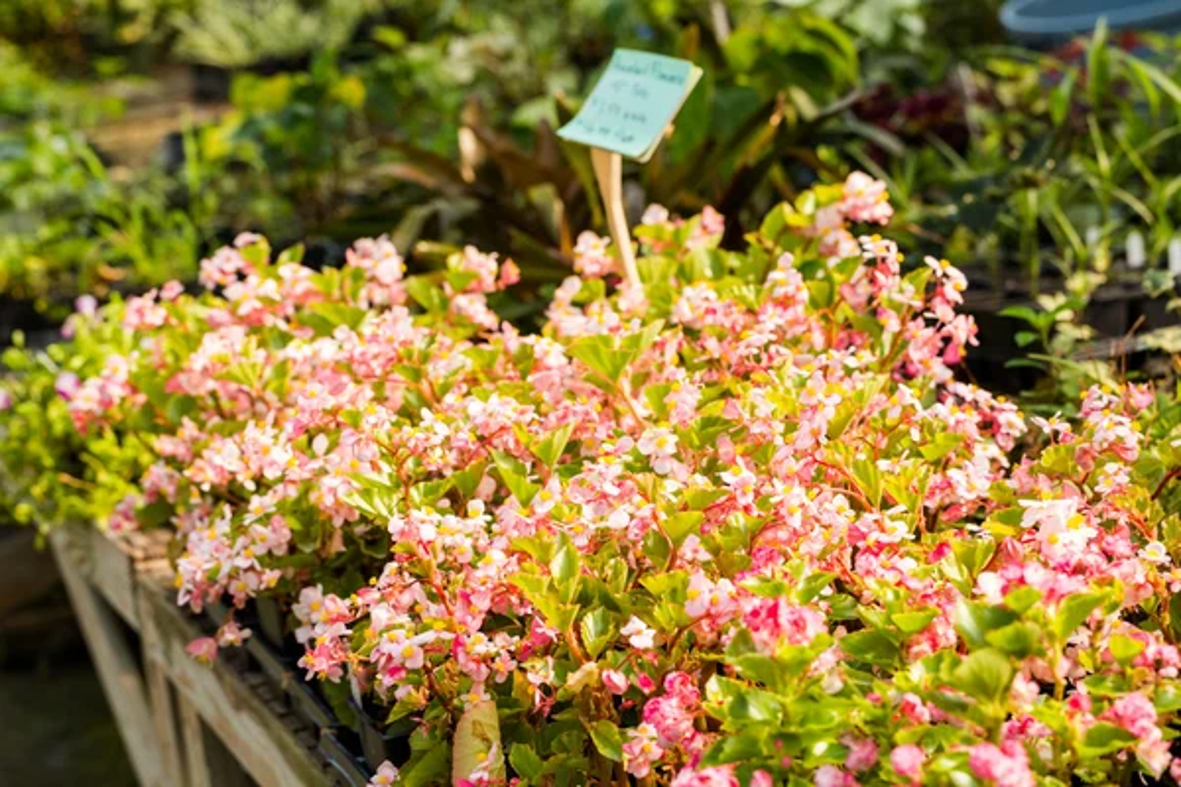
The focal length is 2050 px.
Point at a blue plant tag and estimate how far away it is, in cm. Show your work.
Pixel: (632, 103)
Edges: (579, 142), (687, 61)
Apparent size = sqrt((687 - 579)^2 + (142 - 61)^2) = 135 px
Physical size: about 12.4 cm
Distance from the camera = focal length * physical size / apparent size = 2050 * 12.4 / 135 = 188.3 cm
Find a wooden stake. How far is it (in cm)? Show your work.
Pixel: (615, 207)
Edges: (601, 148), (634, 286)
Apparent size = sqrt((634 - 601)^2 + (286 - 148)^2) = 142 px
Physical size: about 13.3 cm
Distance from the camera = focal length * physical size / apparent size = 2050 * 13.3 / 142 = 192.0 cm
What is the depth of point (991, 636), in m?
1.194
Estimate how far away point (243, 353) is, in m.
1.865
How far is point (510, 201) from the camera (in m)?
2.592
